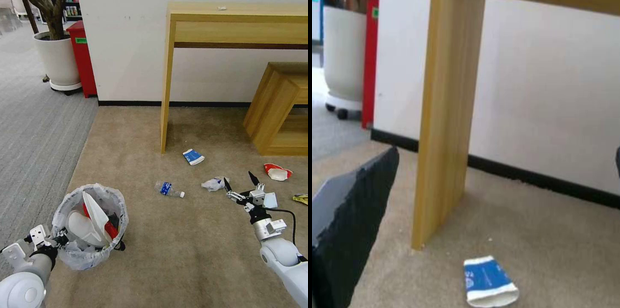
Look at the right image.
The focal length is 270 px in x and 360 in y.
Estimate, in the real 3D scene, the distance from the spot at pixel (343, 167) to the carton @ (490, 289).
75.1 cm

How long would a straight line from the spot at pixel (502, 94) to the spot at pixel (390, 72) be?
55.0 cm

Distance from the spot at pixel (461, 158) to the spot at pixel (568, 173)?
52.6 cm

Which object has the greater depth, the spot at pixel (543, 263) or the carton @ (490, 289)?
the spot at pixel (543, 263)

